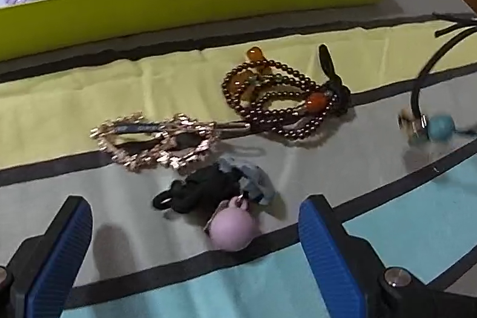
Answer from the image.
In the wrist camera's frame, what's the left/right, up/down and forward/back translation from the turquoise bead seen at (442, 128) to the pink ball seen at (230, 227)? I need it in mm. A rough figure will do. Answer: Left 98 millimeters / down 30 millimeters / back 20 millimeters
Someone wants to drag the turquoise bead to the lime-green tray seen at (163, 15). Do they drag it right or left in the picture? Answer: Left
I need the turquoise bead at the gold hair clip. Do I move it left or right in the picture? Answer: Left
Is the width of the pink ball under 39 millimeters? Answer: Yep
